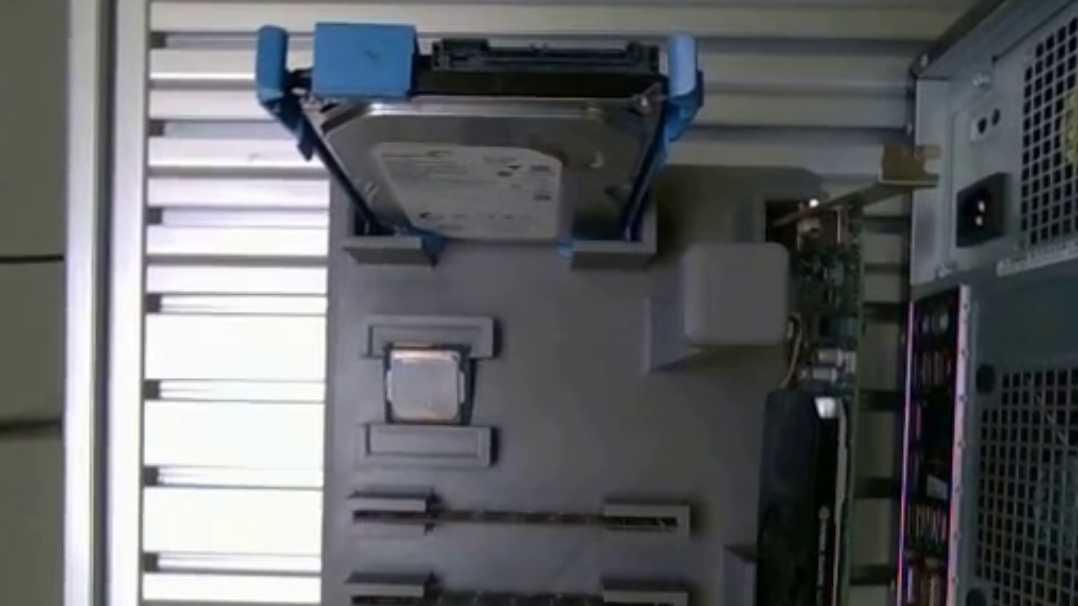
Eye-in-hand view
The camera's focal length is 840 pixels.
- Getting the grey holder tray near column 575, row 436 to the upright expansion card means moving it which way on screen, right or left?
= right
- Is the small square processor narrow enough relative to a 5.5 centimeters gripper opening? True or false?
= True
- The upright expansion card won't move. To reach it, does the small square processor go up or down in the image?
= down
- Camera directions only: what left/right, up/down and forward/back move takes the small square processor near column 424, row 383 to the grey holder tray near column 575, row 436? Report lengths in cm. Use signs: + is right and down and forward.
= 6.5, 2.3, 0.8
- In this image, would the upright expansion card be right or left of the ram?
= right
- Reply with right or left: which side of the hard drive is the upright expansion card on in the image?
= right
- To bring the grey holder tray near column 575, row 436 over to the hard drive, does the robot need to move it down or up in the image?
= up
